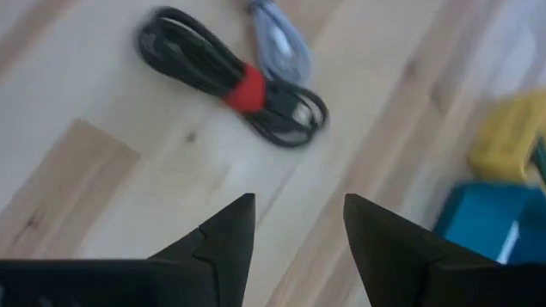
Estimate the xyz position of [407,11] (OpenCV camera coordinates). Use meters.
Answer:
(0.123, -0.130, 0.254)

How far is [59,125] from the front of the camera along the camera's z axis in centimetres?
14.8

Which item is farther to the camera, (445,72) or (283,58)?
(445,72)

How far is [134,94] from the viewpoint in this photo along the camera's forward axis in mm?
162

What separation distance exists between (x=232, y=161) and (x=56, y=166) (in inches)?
3.89

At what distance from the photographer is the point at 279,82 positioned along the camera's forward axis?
18.9 cm

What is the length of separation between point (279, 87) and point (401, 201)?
180 mm

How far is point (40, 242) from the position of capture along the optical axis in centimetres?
14.9

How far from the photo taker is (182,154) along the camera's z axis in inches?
7.01

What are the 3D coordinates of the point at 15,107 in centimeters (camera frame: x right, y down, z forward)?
(-12.8, -2.3, 13.9)

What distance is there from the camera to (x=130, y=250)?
17.0 centimetres

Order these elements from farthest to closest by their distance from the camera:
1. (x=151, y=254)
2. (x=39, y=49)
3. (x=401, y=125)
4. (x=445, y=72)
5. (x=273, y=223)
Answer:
(x=445, y=72)
(x=401, y=125)
(x=273, y=223)
(x=151, y=254)
(x=39, y=49)

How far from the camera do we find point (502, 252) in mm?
243

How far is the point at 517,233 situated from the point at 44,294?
49.2 centimetres

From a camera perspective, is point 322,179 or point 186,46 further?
point 322,179

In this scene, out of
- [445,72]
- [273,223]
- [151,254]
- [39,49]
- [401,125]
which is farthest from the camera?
[445,72]

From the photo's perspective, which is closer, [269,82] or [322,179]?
[269,82]

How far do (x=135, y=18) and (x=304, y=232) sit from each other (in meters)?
0.189

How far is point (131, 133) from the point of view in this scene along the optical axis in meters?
0.164

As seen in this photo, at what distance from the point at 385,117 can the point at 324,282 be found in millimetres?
158

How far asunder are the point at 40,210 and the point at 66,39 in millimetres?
91

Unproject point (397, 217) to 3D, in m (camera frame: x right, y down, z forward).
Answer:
(0.037, 0.019, 0.083)

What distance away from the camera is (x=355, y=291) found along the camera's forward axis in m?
0.263
